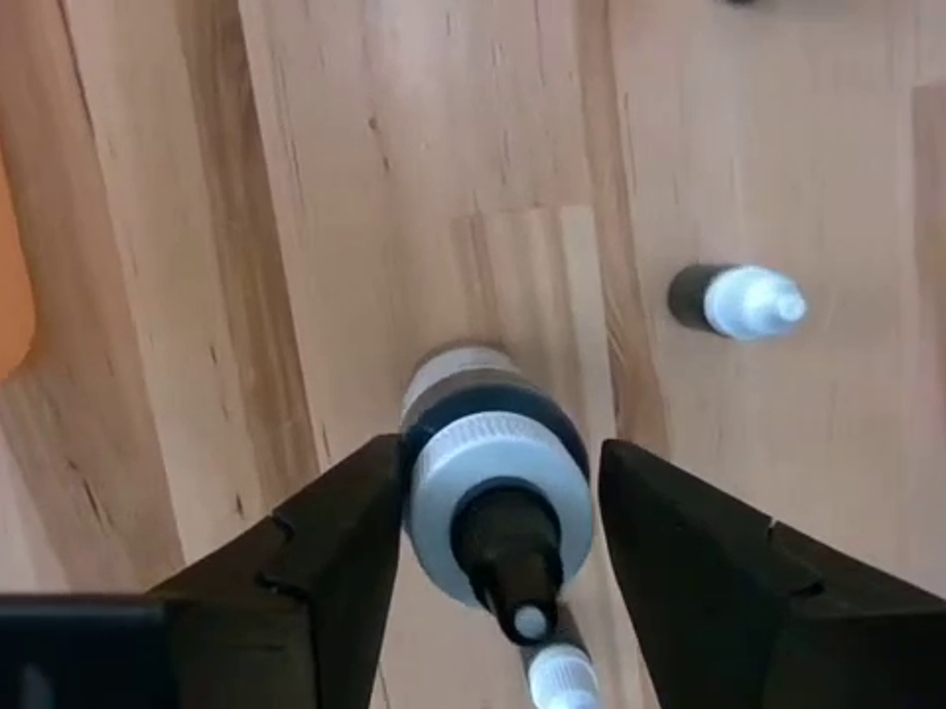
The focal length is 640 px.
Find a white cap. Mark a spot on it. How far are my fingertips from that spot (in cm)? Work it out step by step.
Where the fingertips would meet: pixel (513, 471), depth ≈ 11.0 cm
White cap: pixel (560, 678), depth ≈ 16.1 cm
Ahead = object depth − fingertip depth = 16.1 − 11.0 = 5.1 cm
Right of the fingertips ≈ 1.7 cm
Down from the fingertips ≈ 6.2 cm
Total distance = √(ahead² + right² + down²) = √(5.1² + 1.7² + 6.2²) = 8.2 cm
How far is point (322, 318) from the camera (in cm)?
18.8
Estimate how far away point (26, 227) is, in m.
0.18
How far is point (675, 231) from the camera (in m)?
0.19
